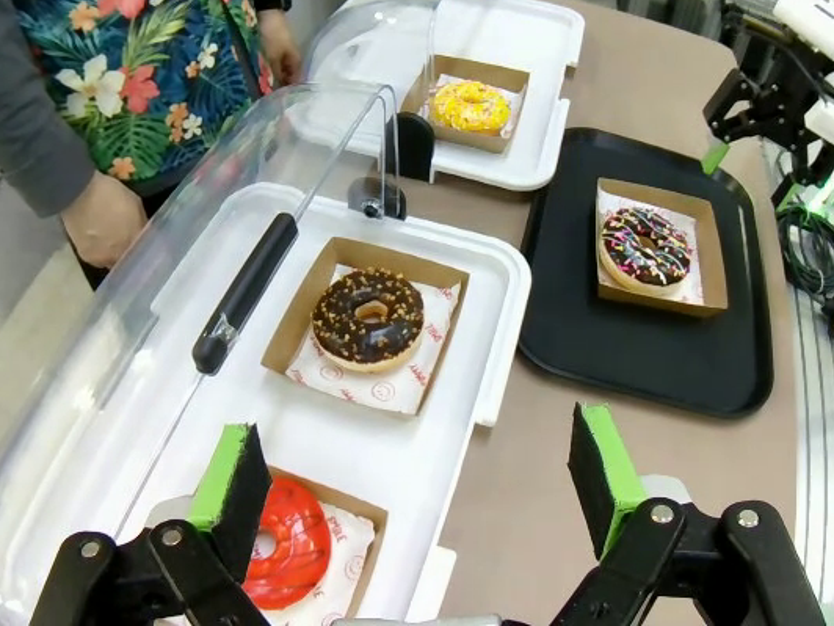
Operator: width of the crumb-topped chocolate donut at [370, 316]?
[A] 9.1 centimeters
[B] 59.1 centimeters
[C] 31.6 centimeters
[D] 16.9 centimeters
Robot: A
